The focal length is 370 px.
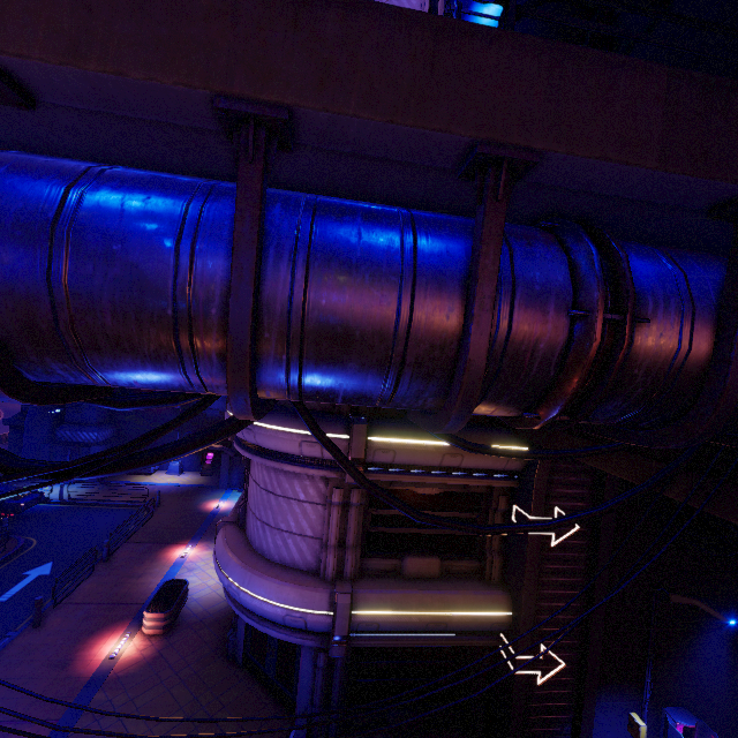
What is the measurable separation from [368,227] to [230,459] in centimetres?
2967

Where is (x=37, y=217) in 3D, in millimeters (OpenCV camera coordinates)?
(-1992, -911, 2217)

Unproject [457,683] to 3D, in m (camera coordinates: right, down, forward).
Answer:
(1.02, 3.62, 4.25)

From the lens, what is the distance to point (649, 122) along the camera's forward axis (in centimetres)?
232

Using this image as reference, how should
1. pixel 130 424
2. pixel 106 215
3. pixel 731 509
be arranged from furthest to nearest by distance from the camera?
pixel 130 424
pixel 731 509
pixel 106 215

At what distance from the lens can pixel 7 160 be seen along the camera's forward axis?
2389 mm

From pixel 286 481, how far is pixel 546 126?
1057 cm

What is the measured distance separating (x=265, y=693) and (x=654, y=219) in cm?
1572

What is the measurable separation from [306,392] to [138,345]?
1.17 meters

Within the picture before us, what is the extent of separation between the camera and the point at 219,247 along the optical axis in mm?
2334

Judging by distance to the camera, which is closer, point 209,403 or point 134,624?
point 209,403

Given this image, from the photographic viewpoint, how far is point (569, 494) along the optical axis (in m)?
10.3

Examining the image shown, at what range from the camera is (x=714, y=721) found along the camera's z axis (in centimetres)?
1135

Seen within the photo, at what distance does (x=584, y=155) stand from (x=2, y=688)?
18938 mm

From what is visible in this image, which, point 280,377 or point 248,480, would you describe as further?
point 248,480

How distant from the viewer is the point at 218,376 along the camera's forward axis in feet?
8.68

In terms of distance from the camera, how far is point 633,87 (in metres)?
2.30

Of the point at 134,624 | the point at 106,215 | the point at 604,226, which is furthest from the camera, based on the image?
the point at 134,624

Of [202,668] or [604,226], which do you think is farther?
[202,668]

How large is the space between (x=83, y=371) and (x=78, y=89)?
1728 mm

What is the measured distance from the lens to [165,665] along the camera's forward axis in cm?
1256

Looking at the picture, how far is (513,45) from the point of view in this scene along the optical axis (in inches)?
86.5

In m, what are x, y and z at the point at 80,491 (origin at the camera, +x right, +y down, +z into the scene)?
(-20.32, 8.64, 25.95)
